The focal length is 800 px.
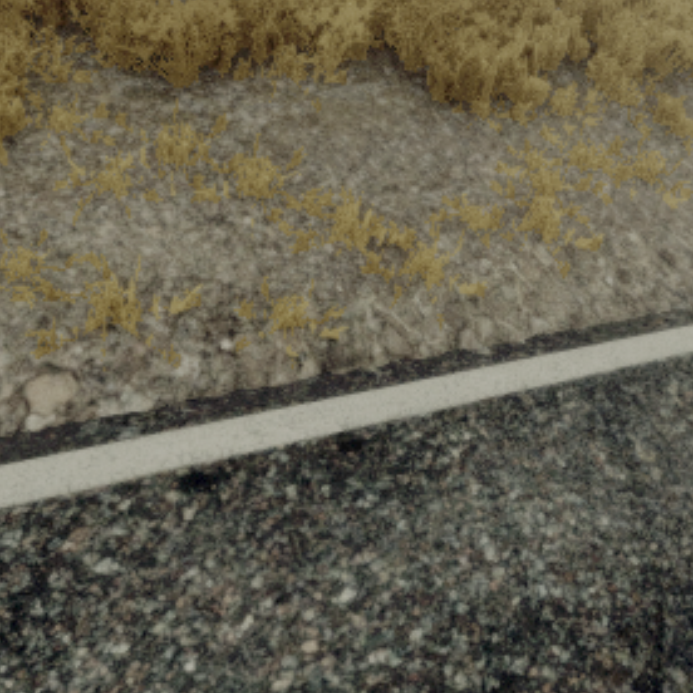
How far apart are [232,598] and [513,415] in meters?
1.37

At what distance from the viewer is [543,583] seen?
3251mm

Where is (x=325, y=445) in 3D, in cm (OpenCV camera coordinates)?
(-6, 37, 348)

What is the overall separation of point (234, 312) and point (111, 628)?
1.43m

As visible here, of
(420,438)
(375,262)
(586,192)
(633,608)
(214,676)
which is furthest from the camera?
(586,192)

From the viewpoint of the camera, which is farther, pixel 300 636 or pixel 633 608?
pixel 633 608

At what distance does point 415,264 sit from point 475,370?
2.23 feet

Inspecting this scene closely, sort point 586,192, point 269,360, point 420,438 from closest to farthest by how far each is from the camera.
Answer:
point 420,438, point 269,360, point 586,192

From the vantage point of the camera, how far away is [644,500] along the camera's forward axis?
3527mm

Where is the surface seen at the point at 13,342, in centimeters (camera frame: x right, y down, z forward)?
(-132, -6, 369)

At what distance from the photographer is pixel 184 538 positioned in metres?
3.18

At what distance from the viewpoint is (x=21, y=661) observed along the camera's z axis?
2.90 metres

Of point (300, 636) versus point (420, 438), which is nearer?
point (300, 636)

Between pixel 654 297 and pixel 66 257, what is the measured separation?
306 cm

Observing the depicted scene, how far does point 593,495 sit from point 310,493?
1.19 metres

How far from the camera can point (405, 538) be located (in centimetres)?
329

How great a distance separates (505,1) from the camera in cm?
549

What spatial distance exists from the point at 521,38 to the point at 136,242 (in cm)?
297

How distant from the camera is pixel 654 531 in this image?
11.3 ft

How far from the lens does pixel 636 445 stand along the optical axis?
3.70m

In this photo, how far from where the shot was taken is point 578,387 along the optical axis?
3.85 meters

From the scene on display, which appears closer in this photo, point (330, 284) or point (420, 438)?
point (420, 438)

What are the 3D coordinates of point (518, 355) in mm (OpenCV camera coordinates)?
(847, 40, 3941)
